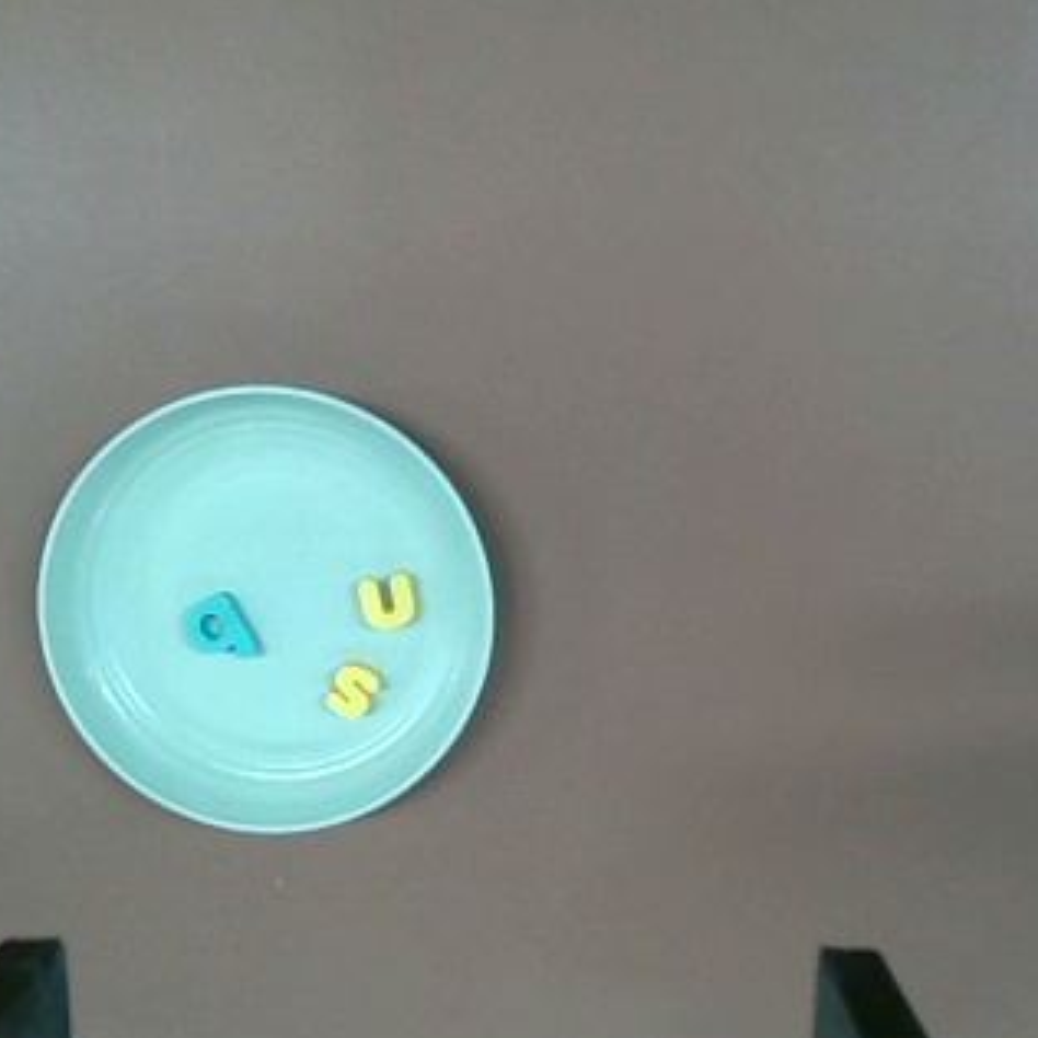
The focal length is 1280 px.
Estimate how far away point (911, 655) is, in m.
0.576
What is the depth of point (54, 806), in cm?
59.1
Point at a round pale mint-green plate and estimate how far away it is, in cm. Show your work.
Location: (277, 500)
Opposite edges: (165, 407), (366, 810)
Span in pixels = √((366 - 165)² + (810 - 407)²) = 450 px
Physical span ≈ 19.7 cm
Distance = focal length × physical span / span in pixels = 1280 × 19.7 / 450 = 56.0 cm
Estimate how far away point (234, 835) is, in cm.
59.2
